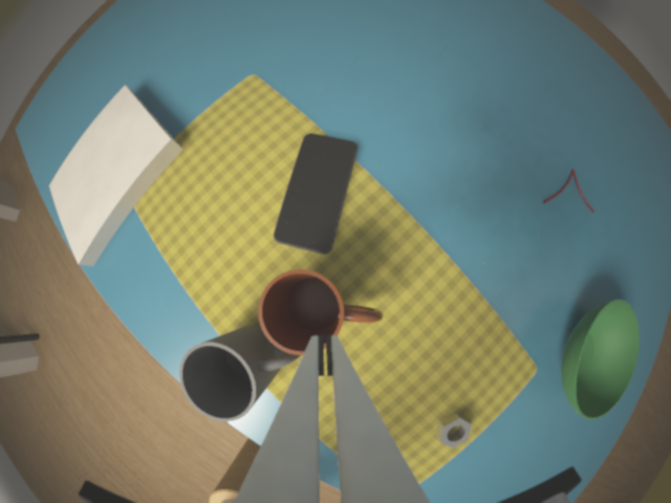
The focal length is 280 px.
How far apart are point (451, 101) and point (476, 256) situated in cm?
22.6

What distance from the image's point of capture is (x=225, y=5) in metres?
0.385

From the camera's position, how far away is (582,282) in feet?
0.993

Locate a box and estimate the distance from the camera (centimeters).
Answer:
[109, 173], 30.2 centimeters

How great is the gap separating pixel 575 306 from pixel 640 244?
253mm

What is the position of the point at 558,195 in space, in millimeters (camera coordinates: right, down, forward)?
(335, -84, 320)

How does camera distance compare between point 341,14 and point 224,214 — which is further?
point 341,14

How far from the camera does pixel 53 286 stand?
3.893ft

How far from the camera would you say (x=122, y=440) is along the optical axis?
3.476ft

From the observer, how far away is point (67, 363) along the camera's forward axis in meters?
1.122

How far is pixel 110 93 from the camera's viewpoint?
367 mm

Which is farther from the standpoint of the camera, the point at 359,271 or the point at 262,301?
the point at 359,271

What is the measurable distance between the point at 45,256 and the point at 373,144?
90.58 inches

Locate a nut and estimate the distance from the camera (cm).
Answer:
[455, 436], 27.4 cm

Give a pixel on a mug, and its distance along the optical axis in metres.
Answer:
(306, 310), 0.304 metres

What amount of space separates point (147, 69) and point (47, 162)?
0.316 meters

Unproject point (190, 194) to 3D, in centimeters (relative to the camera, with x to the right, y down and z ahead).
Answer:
(-19.2, -7.6, 33.0)

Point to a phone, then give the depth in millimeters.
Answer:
(316, 193), 316 millimeters

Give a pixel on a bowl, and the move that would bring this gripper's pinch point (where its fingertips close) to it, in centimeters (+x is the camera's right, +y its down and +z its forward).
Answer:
[601, 358], offset (42.7, 13.1, 15.7)

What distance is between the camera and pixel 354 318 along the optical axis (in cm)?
21.8

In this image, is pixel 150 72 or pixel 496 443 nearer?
pixel 496 443

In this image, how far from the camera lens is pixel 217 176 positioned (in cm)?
33.1
